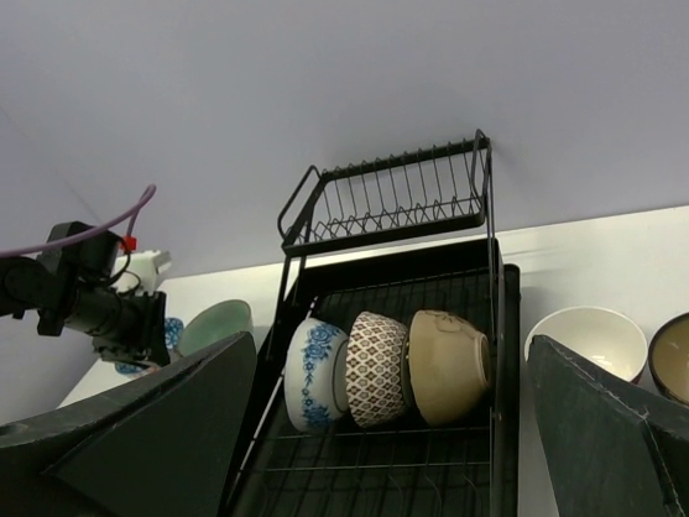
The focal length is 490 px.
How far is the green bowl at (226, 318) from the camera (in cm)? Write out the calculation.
Actual size ≈ 11.7 cm
Edges: (180, 338), (250, 310)
Size in the image = √((250 - 180)² + (338 - 310)²) = 75 px
Depth = focal length · actual size / size in the image = 490 · 11.7 / 75 = 76.4 cm
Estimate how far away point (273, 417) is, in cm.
57.2
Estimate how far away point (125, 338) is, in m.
0.56
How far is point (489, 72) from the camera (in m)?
0.62
